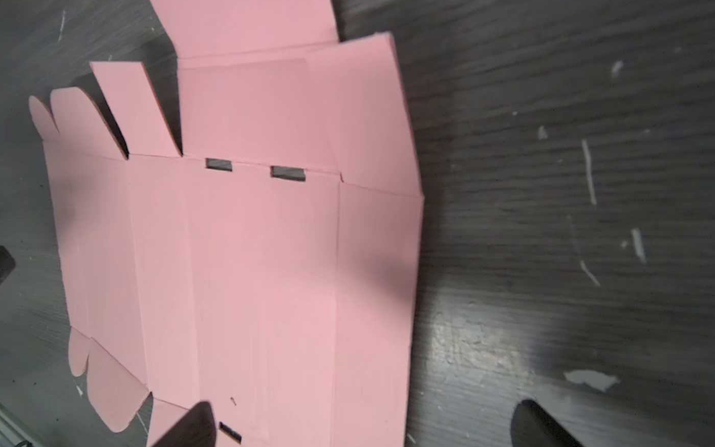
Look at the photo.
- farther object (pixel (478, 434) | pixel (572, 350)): Pixel (478, 434)
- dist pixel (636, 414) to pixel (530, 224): 2.3 inches
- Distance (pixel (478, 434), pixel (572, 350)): 1.8 inches
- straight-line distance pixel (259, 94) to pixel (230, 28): 1.1 inches
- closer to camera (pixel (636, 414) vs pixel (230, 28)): Pixel (636, 414)
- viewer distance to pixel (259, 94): 5.6 inches
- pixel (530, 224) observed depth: 4.0 inches
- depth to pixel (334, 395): 5.9 inches
